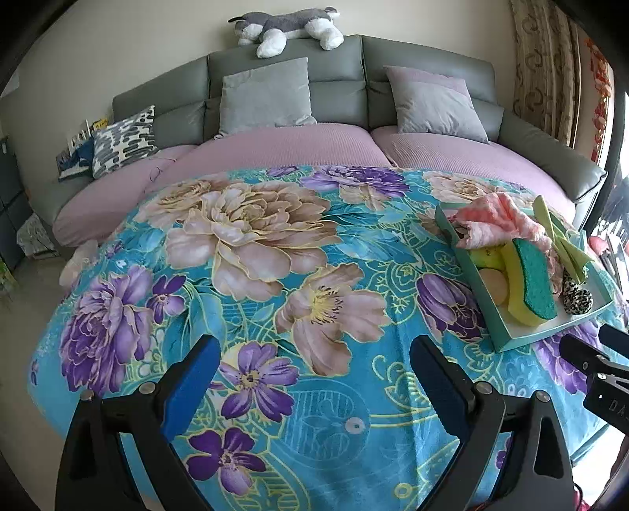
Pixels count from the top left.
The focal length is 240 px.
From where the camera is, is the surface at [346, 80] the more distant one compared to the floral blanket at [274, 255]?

yes

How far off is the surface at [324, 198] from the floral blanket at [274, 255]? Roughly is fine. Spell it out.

fifteen centimetres

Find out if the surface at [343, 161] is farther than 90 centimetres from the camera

no

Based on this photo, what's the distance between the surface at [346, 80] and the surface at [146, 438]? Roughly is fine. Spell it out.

one hundred twenty-five centimetres

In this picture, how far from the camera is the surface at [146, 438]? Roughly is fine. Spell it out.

four centimetres

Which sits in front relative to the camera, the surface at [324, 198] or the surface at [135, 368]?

the surface at [135, 368]

